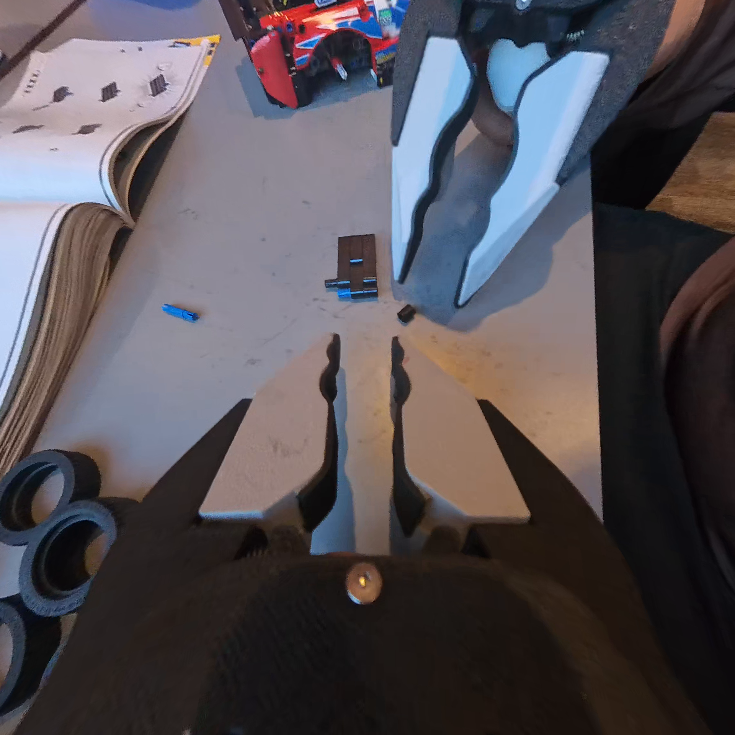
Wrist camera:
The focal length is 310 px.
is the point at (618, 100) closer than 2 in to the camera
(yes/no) no
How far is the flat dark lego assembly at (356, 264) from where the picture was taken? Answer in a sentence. The z-distance from the camera to the flat dark lego assembly at (356, 264) is 7.6 in.
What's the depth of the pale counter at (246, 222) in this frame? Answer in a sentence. The picture puts the pale counter at (246, 222) at a depth of 8.8 in.
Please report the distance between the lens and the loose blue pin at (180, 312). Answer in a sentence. The camera depth at the loose blue pin at (180, 312) is 7.5 in.
